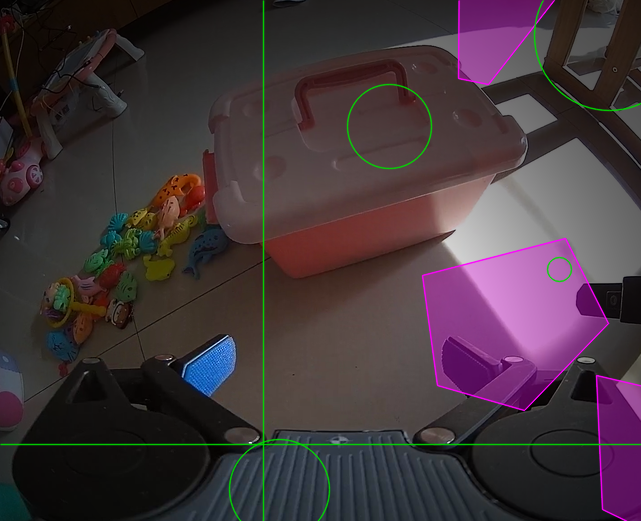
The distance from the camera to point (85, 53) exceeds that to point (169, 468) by 571 mm.
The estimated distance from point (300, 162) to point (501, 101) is 503 mm.
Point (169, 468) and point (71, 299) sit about 566 mm from each other.
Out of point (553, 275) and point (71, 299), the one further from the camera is point (71, 299).
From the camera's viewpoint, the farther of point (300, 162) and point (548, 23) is point (548, 23).
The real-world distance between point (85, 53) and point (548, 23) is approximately 1410 mm.
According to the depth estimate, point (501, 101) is 530 mm from the camera.
